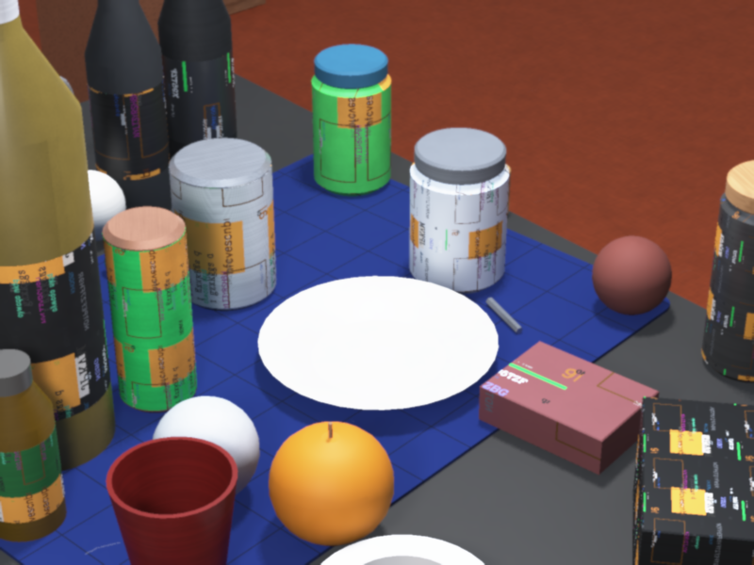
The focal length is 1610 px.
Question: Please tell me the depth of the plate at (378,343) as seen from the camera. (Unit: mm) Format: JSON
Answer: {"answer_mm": 1152}

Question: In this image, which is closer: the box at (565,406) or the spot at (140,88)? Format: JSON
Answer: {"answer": "box at (565,406)"}

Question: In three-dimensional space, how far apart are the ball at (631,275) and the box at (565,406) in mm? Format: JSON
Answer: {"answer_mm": 150}

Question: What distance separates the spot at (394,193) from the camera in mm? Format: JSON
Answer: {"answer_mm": 1351}

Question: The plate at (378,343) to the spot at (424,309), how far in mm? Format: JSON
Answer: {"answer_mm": 49}

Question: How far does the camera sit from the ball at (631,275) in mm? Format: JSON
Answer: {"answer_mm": 1153}

